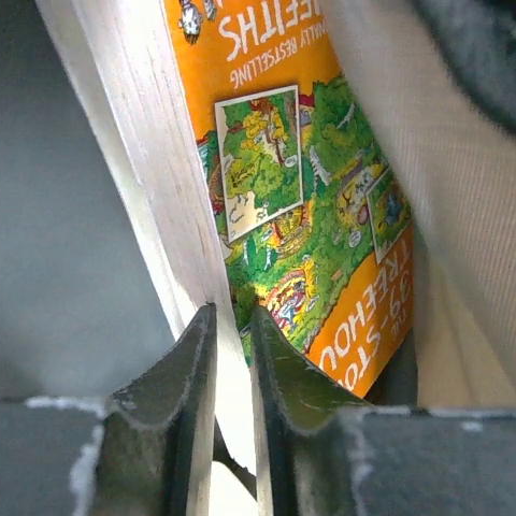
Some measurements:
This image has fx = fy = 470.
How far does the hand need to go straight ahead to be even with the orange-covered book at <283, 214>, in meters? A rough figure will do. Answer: 0.03 m in the pointing direction.
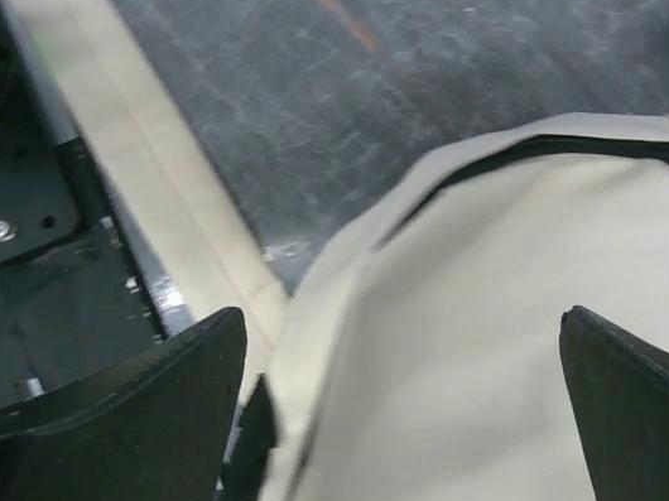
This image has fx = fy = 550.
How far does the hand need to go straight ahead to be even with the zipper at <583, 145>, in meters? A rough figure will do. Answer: 0.12 m in the pointing direction.
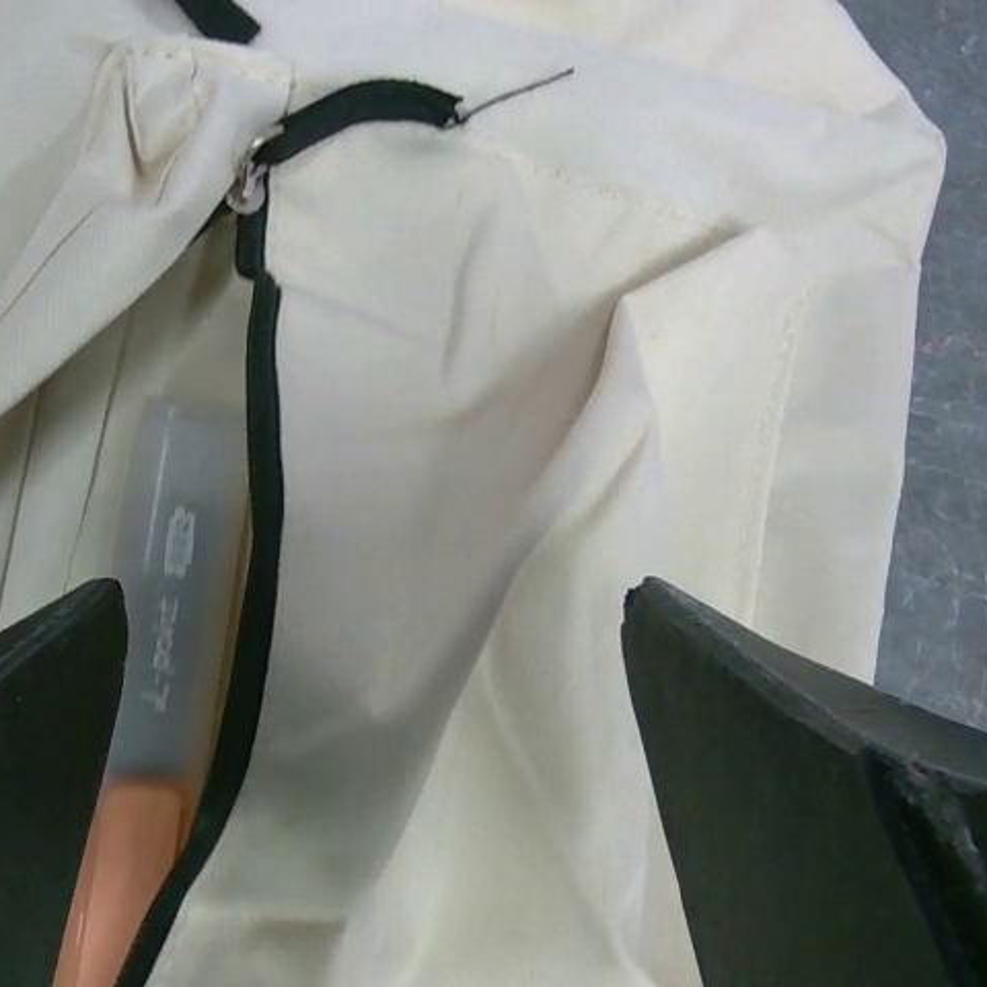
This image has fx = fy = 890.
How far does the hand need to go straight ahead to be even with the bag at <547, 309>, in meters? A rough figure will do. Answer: 0.08 m in the pointing direction.
